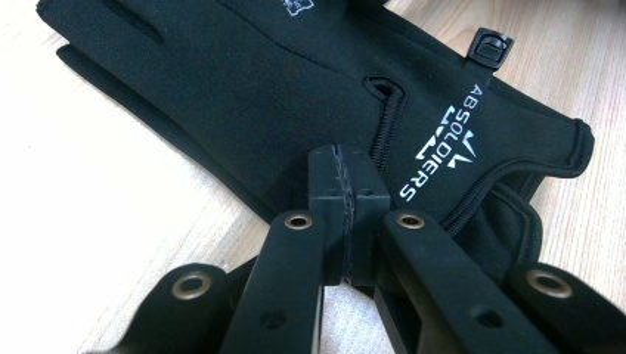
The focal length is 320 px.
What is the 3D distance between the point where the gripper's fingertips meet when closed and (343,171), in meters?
0.023

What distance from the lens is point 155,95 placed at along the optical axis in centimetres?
10.5

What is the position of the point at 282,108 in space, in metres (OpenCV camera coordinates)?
(-0.010, -0.022, 0.105)

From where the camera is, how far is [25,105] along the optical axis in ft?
0.365

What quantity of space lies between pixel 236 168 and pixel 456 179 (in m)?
0.068

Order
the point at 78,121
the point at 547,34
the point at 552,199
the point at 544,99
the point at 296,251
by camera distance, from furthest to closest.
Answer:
the point at 547,34, the point at 544,99, the point at 552,199, the point at 78,121, the point at 296,251

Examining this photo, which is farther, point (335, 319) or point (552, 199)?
point (552, 199)

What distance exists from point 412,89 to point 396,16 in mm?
37

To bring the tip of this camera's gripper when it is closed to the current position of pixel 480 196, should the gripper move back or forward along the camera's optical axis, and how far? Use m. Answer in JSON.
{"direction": "back", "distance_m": 0.018}

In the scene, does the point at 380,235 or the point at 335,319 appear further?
the point at 335,319

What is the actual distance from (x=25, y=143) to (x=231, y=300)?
9.9 cm

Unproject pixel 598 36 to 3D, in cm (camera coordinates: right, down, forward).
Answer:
(17.9, -8.9, 20.0)

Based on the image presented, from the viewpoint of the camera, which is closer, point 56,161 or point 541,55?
point 56,161

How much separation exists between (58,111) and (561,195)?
21.2 centimetres

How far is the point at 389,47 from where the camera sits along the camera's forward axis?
0.384 feet

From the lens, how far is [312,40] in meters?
0.115

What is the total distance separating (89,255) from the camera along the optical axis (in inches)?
3.93

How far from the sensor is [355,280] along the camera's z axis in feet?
0.279

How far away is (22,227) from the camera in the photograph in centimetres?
9.9

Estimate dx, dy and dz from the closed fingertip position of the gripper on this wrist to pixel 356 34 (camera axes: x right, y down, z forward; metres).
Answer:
(0.006, -0.056, 0.009)

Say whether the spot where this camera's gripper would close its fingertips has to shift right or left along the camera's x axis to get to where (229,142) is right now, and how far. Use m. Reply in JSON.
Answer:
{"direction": "left", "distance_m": 0.037}

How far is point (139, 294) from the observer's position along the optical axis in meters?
0.099

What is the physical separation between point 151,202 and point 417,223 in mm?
86

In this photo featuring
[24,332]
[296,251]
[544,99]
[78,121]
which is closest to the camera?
[296,251]

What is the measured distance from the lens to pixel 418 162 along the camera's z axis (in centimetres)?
9.7

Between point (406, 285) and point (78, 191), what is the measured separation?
106 mm

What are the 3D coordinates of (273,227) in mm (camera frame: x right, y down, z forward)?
(-9, 12, 73)
